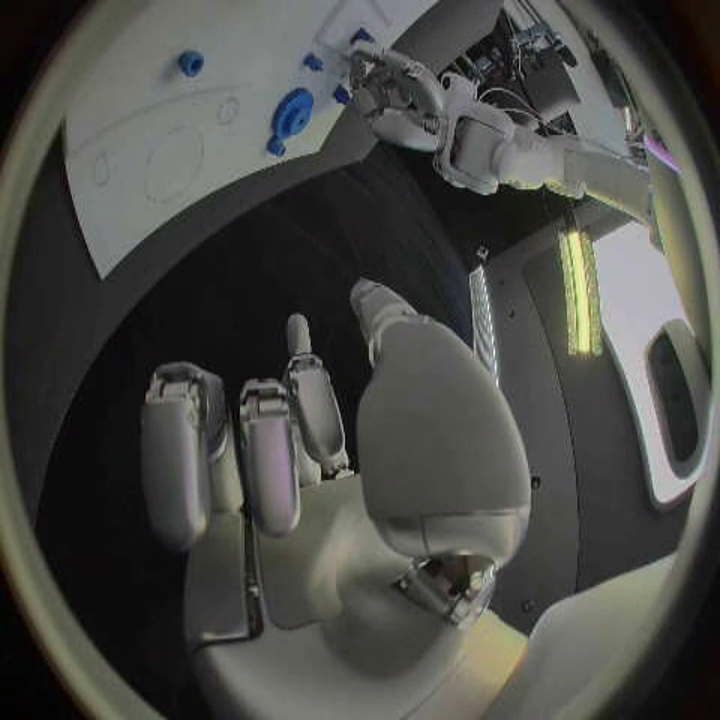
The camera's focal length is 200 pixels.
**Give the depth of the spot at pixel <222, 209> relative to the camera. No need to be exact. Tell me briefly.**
Somewhere near 24 centimetres.

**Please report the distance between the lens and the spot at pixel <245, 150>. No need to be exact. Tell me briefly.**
Somewhere near 17 centimetres.

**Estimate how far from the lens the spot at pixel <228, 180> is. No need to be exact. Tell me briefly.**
About 19 centimetres.

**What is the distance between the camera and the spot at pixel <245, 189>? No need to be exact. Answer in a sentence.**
I'd say 25 centimetres.

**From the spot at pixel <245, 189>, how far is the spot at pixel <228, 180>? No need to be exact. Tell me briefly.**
approx 7 centimetres

